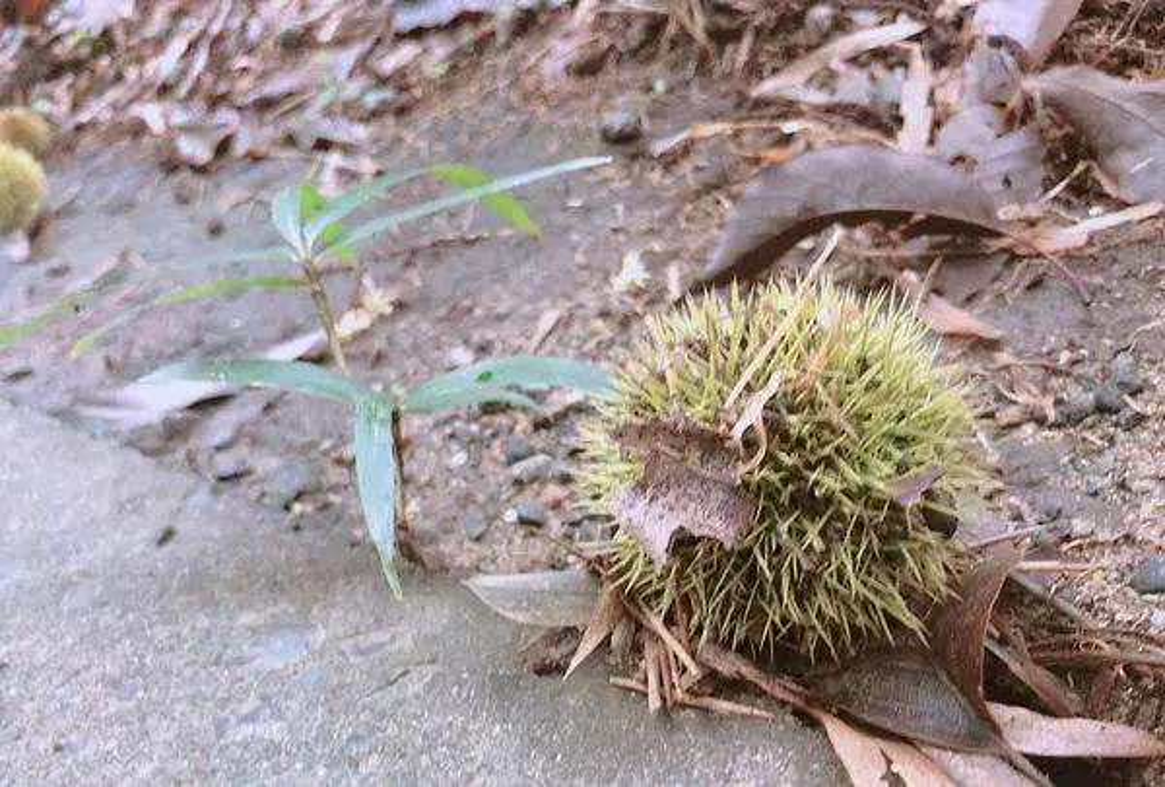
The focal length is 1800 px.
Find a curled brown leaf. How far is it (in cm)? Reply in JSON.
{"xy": [847, 205], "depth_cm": 38.6}
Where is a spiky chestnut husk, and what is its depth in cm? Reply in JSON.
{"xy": [800, 473], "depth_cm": 29.6}
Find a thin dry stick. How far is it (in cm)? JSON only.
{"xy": [787, 319], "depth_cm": 30.4}
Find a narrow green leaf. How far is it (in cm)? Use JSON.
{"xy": [468, 197], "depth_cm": 34.8}
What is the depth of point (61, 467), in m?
0.396
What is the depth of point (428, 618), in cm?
34.3
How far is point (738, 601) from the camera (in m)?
0.304
